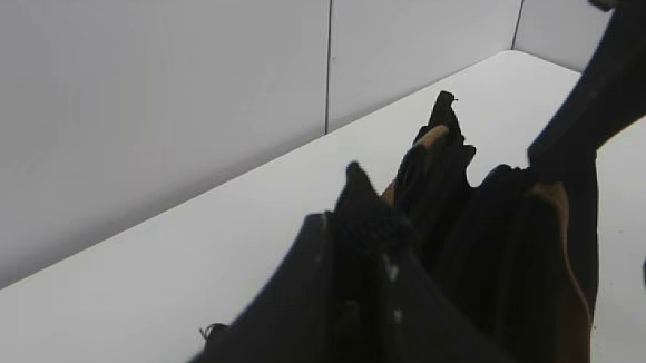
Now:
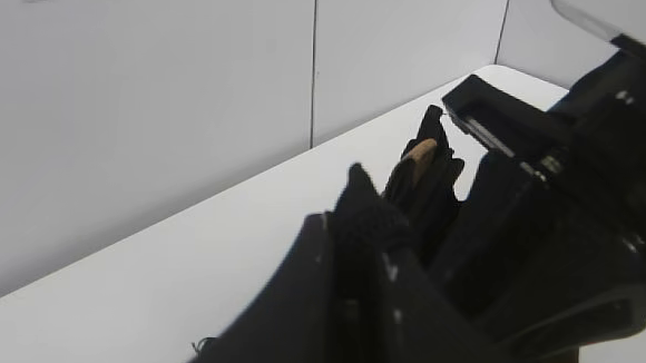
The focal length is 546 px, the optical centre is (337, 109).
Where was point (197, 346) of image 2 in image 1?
[205, 332]
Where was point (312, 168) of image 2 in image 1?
[325, 155]
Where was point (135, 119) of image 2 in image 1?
[147, 104]
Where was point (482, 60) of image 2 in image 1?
[499, 46]
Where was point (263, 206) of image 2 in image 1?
[275, 193]
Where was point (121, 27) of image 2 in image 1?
[133, 10]
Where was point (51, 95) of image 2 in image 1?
[63, 78]
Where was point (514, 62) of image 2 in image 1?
[531, 48]
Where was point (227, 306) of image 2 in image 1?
[239, 293]
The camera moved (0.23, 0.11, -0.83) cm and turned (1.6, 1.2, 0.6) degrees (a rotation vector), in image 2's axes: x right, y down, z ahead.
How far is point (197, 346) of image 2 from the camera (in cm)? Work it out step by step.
Same point in image 1: (205, 332)
Lens distortion: small
Corrected for the turn = (205, 332) rotated by (-1.6, -1.2, -0.6) degrees = (194, 353)
Disparity in y = 353 − 346 = 7 px, too small to triangulate
Estimated depth ≈ 36.3 cm
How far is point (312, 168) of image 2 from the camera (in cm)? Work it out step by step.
Same point in image 1: (325, 155)
Lens distortion: small
Corrected for the turn = (325, 155) rotated by (-1.6, -1.2, -0.6) degrees = (314, 171)
Disparity in y = 171 − 168 = 3 px, too small to triangulate
Estimated depth ≈ 55.3 cm
